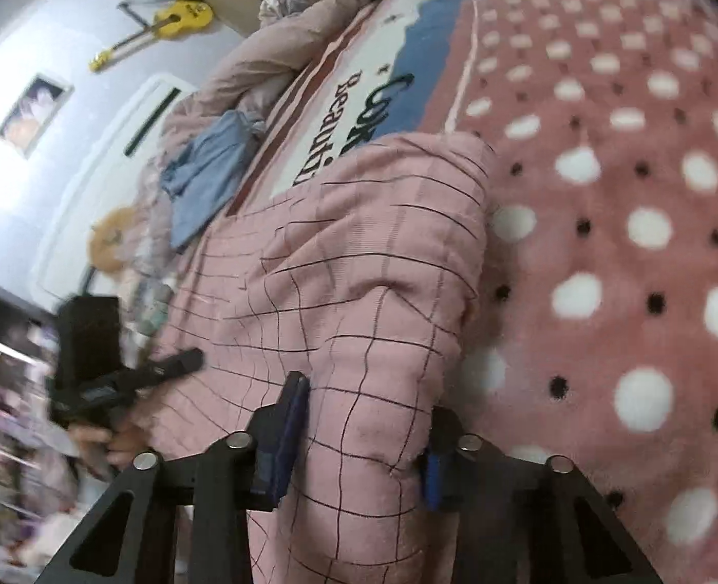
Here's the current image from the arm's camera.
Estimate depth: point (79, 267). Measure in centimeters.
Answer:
About 109.6 centimeters.
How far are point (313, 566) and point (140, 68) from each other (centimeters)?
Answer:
About 235.8 centimeters.
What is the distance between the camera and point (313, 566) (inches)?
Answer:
About 2.6 inches.
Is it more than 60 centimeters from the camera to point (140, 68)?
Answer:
Yes.
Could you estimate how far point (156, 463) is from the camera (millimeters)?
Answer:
About 59 millimeters.
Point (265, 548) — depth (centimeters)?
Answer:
About 9.4 centimeters.
